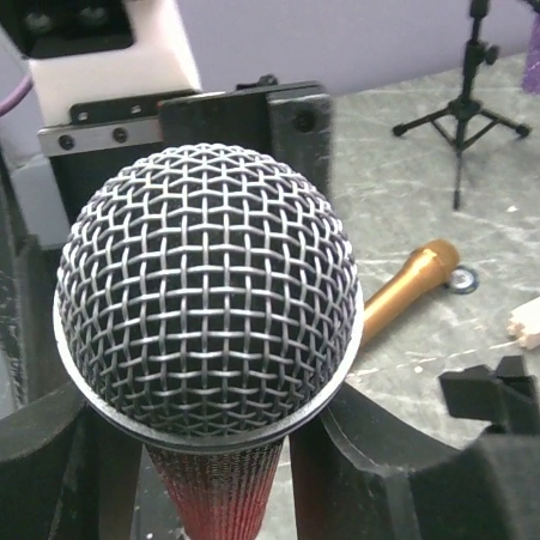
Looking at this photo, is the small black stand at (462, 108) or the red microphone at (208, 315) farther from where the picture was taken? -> small black stand
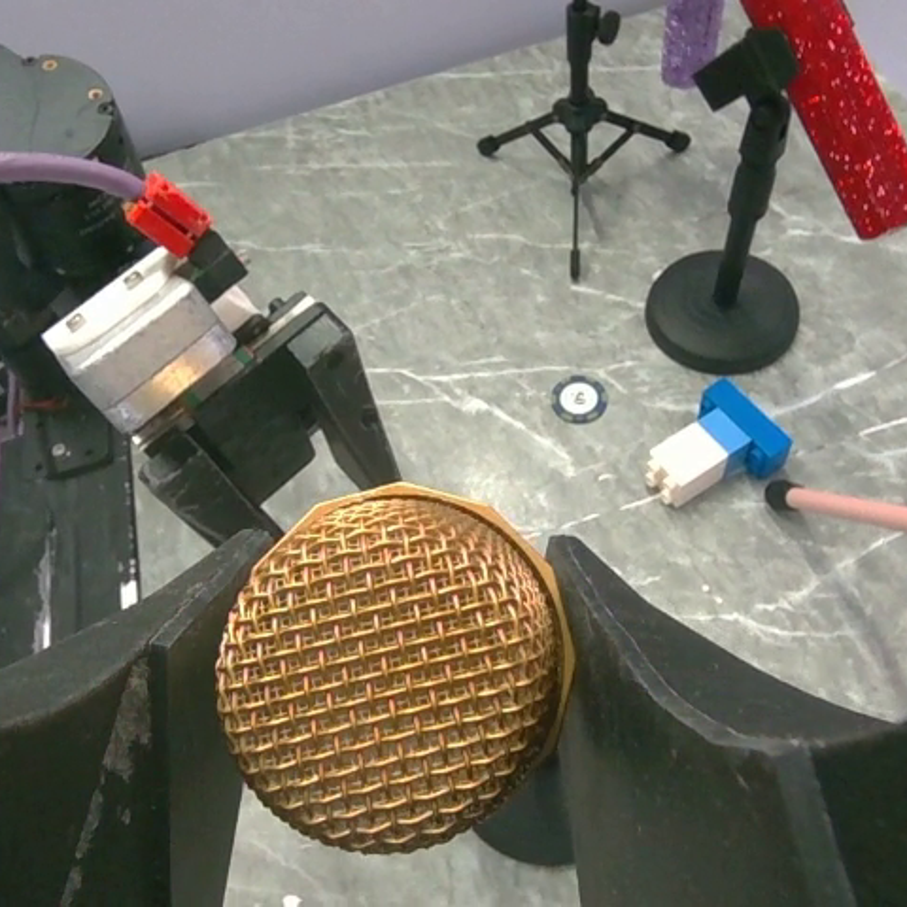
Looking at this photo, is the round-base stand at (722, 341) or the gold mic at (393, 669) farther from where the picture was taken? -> round-base stand
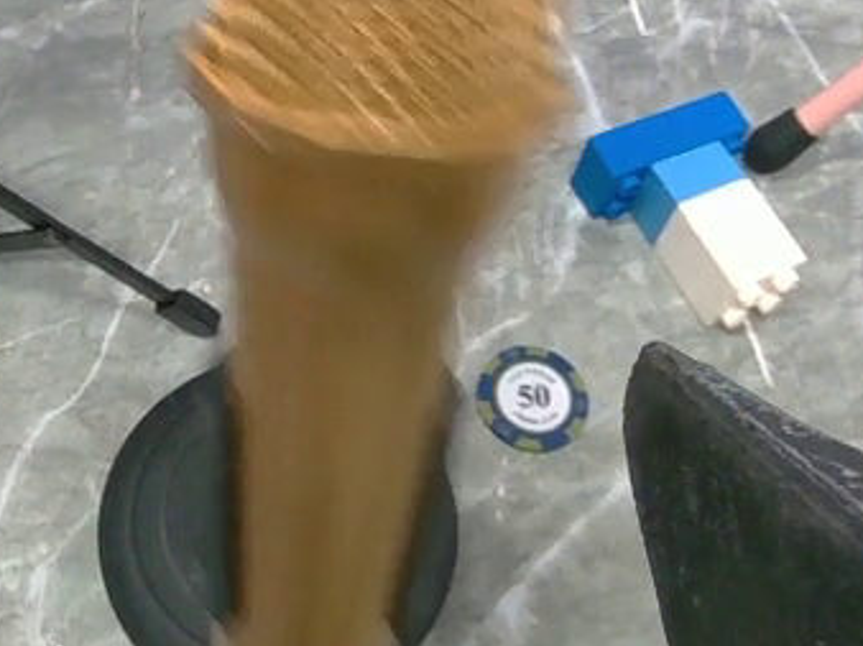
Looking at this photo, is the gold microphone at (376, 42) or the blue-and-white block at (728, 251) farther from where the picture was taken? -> blue-and-white block
